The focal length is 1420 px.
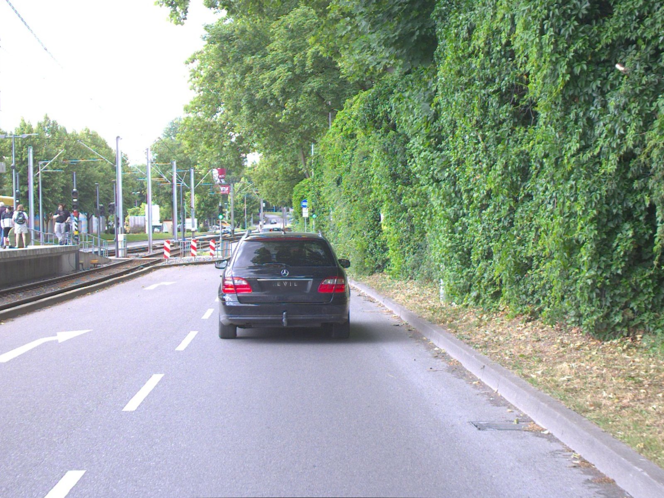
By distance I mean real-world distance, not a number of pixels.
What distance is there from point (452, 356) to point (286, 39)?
39940 millimetres

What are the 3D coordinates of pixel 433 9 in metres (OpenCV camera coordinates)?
(1.56, -3.66, 21.91)

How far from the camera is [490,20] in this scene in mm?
16545

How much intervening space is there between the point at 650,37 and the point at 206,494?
8128 mm

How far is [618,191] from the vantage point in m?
14.6

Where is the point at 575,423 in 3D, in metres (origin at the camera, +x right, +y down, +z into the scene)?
(1.73, 1.23, 10.15)

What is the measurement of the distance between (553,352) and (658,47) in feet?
10.9

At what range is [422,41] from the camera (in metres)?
21.4

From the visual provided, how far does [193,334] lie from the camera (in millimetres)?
20397

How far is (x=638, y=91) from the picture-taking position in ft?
46.3

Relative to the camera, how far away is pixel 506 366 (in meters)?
14.3

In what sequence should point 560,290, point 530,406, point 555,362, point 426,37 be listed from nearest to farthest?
point 530,406, point 555,362, point 560,290, point 426,37

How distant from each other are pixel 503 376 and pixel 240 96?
45.2 meters

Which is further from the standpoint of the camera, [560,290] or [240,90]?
[240,90]

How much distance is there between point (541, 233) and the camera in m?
17.4

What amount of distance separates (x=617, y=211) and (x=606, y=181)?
324 millimetres

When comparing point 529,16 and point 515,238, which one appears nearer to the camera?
point 529,16

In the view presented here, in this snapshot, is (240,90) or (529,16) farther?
(240,90)

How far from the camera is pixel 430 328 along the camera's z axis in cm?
2100

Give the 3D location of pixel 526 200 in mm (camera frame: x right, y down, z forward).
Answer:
(2492, -621, 18273)

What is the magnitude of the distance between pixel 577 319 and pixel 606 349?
1402 millimetres

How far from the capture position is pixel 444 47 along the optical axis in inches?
853

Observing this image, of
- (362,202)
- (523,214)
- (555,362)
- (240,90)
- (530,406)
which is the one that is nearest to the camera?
(530,406)
